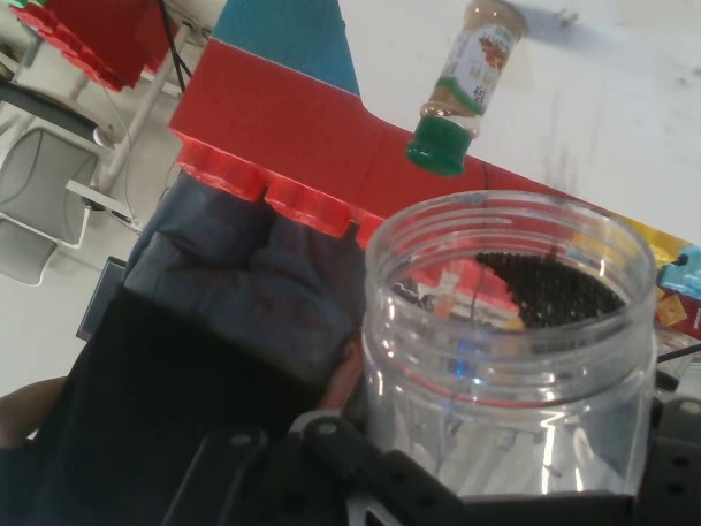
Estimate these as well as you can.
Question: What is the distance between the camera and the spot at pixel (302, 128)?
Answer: 978 mm

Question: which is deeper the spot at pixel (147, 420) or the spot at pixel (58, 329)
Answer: The spot at pixel (58, 329)

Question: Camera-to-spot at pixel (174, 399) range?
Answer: 1032 mm

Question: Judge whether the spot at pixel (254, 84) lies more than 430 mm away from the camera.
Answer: Yes

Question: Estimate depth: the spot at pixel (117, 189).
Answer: 3072 mm

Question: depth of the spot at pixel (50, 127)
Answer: 3343 mm

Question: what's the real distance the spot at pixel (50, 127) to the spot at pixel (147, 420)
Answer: 2728 mm

